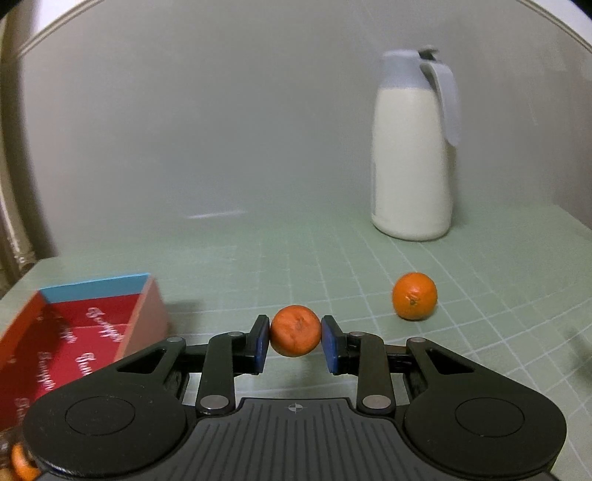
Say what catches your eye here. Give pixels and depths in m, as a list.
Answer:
- red box (85,329): 0.239 m
- green table (259,266): 0.348 m

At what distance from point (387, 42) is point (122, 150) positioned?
504 millimetres

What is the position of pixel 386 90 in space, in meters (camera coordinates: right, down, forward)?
(0.119, -0.217, 0.303)

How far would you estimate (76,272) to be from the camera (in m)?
0.38

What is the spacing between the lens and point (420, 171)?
317 mm

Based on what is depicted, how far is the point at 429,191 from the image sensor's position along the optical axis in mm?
328

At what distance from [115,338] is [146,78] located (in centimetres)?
41.9

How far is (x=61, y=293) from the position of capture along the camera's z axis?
222 millimetres

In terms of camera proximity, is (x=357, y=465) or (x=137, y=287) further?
(x=137, y=287)

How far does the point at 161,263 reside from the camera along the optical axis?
0.38 m

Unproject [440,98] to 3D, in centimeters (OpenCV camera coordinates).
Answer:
(16.1, -17.4, 24.0)

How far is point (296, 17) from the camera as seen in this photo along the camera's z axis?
0.33m

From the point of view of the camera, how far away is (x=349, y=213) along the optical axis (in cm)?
48.4

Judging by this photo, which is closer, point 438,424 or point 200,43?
point 438,424

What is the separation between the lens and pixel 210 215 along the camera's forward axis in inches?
18.80

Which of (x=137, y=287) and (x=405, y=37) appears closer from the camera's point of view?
(x=137, y=287)

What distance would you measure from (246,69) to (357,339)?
1.431 ft

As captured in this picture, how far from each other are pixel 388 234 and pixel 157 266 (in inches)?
13.51
